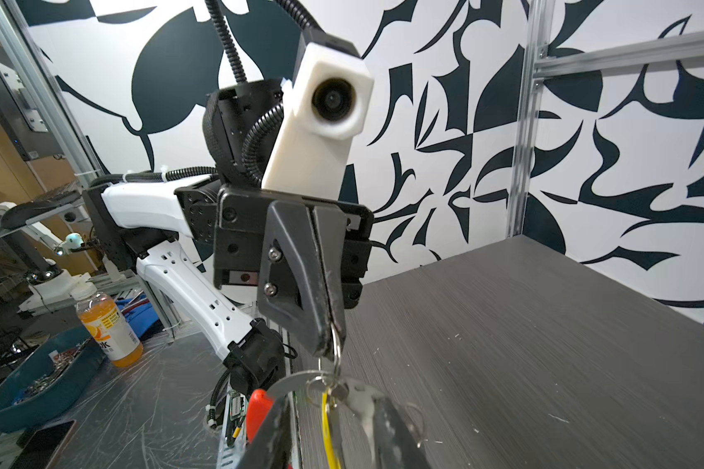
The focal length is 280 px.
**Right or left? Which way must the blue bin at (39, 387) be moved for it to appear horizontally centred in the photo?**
right

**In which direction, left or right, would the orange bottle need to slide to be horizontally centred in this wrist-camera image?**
right

